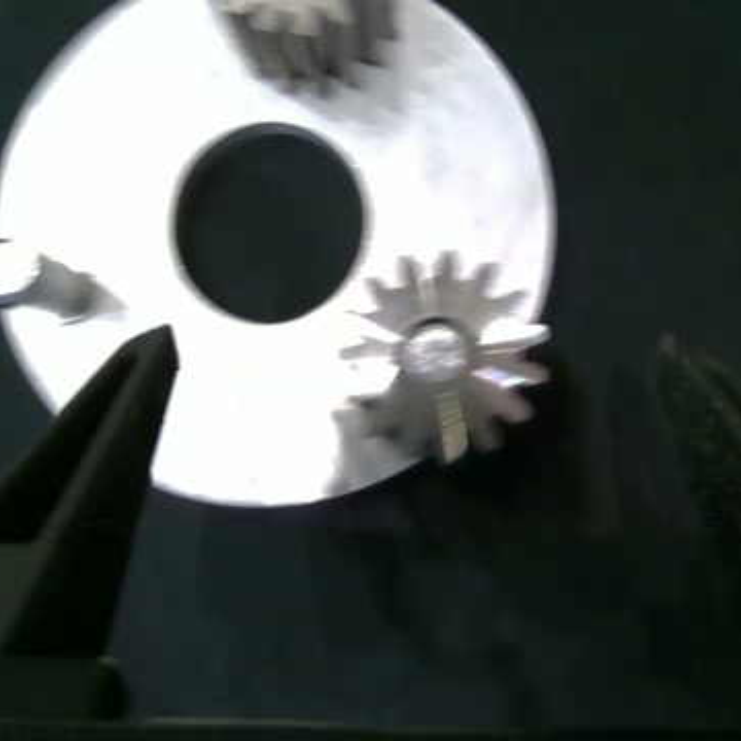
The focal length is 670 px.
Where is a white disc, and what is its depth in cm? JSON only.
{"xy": [151, 89], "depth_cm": 16.4}
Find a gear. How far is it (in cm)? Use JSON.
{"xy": [445, 332], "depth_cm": 12.5}
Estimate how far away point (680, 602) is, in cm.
16.0
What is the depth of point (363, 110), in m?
0.161
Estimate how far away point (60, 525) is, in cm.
7.9
